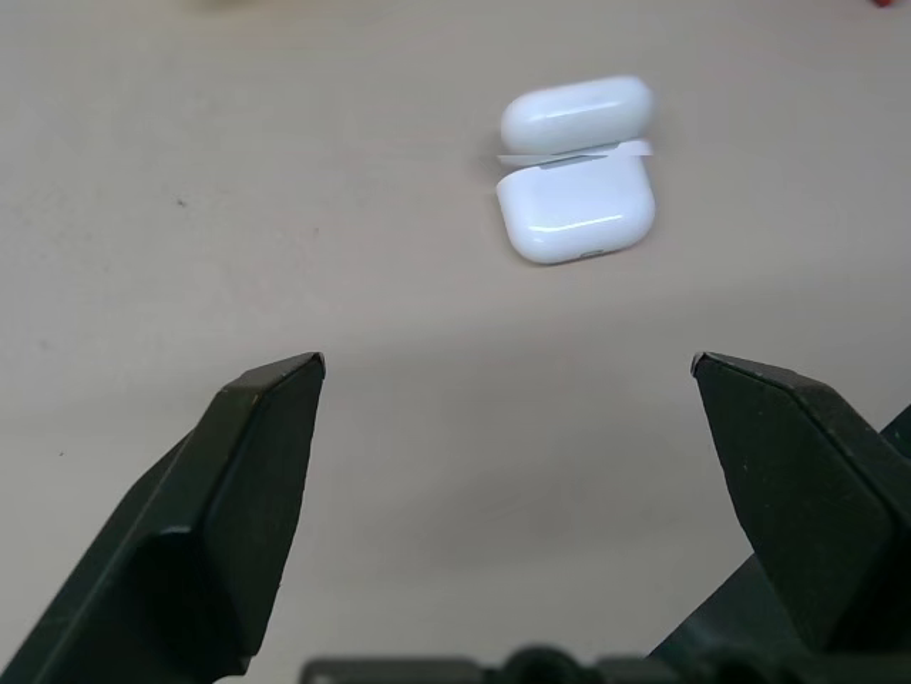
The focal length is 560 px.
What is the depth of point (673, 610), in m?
0.14
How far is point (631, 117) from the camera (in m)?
0.18
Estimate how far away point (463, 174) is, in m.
0.20
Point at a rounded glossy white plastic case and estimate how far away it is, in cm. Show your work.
Location: (580, 205)
Endpoints: (572, 85), (577, 258)
Span in pixels = sqrt((577 - 572)^2 + (258 - 85)^2) = 173 px
Actual span: about 5.4 cm
Depth = focal length * actual span / span in pixels = 560 * 5.4 / 173 = 17.5 cm
